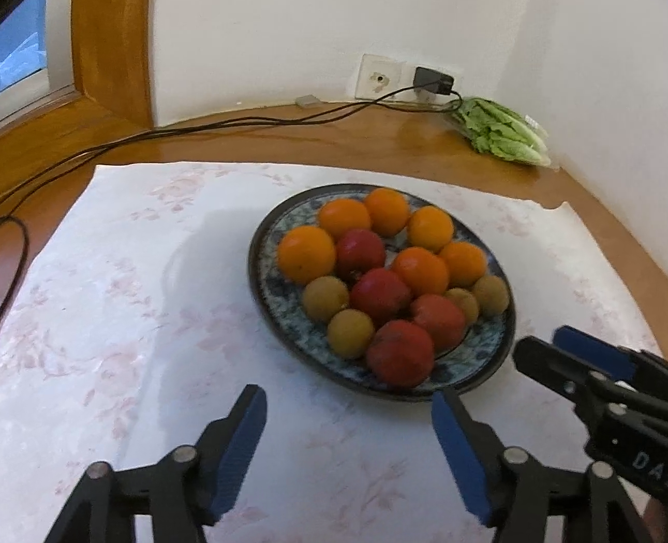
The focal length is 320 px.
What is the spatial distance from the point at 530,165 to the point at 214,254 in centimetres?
56.1

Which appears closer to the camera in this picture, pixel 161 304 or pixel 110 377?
pixel 110 377

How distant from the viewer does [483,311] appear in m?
0.183

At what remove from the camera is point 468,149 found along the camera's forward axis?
451mm

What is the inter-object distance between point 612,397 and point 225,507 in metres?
0.133

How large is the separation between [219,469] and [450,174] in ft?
1.291

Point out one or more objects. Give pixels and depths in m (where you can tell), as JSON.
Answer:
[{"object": "blue patterned plate", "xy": [480, 365], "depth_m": 0.161}, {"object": "black cable", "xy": [154, 137]}, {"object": "red fruit", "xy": [400, 353], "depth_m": 0.133}, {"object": "white floral cloth", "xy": [102, 318], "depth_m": 0.155}]

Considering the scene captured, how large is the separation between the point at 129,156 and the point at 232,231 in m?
0.225

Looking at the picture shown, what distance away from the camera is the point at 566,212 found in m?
0.355

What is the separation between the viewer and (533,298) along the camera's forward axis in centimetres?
22.7

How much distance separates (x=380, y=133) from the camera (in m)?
0.420

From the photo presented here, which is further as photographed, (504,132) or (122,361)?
(504,132)

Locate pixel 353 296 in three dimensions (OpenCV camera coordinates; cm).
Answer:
(1.0, 1.3, 16.5)

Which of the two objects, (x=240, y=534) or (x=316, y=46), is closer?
(x=240, y=534)

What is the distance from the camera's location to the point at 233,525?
3.92 inches

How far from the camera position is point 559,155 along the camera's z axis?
1.865ft

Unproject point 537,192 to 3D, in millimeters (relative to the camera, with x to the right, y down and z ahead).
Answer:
(309, -131, 407)

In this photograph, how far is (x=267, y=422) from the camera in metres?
0.136
